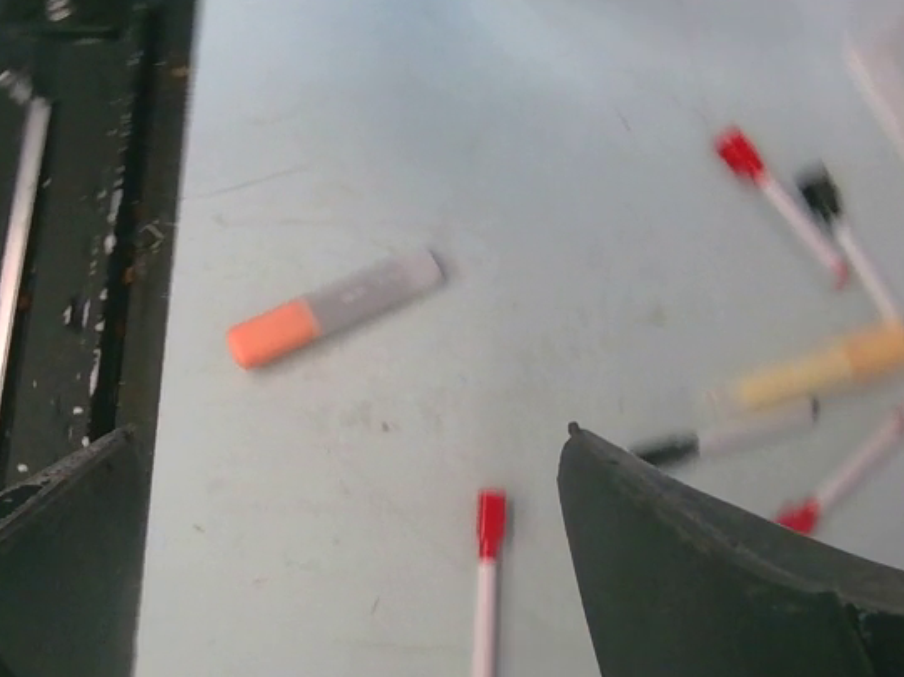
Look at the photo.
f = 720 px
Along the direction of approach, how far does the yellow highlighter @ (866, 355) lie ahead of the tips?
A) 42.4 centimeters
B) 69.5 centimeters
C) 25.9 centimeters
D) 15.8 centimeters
D
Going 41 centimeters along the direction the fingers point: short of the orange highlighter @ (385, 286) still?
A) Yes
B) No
B
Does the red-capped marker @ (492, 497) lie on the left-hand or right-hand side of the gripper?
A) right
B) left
A
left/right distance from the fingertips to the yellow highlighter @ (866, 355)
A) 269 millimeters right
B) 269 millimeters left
A
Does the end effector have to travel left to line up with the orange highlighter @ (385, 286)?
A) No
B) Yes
A
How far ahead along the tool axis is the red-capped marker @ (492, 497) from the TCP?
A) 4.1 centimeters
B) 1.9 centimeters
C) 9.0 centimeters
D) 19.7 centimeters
C
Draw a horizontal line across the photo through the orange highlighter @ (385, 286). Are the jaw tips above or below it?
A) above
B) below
B
